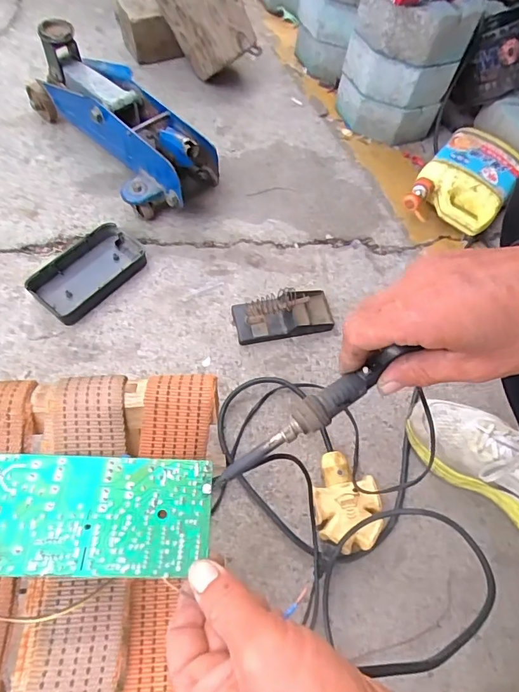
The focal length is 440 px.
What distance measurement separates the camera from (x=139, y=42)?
0.857 meters

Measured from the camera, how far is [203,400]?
319mm

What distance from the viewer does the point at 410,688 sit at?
482 mm

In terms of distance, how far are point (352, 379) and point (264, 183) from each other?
60.5cm

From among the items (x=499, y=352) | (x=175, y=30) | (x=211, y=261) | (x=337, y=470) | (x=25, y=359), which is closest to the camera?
(x=499, y=352)

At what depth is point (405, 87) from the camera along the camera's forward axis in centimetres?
77.9

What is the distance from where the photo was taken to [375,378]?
0.939 feet

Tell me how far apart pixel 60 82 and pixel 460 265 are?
2.553 feet

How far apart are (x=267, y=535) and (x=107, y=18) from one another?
1.086 meters

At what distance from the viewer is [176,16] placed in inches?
31.68

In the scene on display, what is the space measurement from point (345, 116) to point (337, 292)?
429 mm

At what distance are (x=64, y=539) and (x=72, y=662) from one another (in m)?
0.072

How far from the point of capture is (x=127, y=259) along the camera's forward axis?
27.65 inches

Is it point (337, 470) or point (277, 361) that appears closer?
point (337, 470)

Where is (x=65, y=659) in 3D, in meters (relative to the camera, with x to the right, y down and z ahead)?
(-0.112, 0.181, 0.255)

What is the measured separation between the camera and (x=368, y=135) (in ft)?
2.874

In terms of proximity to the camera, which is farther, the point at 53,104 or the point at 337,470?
the point at 53,104

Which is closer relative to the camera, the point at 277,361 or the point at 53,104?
the point at 277,361

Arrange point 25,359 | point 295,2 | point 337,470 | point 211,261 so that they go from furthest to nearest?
point 295,2, point 211,261, point 25,359, point 337,470

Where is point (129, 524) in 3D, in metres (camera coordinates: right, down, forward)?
(-0.076, 0.104, 0.258)

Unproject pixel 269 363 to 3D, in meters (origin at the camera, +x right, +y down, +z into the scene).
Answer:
(0.014, 0.025, 0.644)

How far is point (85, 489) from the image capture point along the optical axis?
0.880 feet

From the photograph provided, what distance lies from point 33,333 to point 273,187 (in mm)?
466
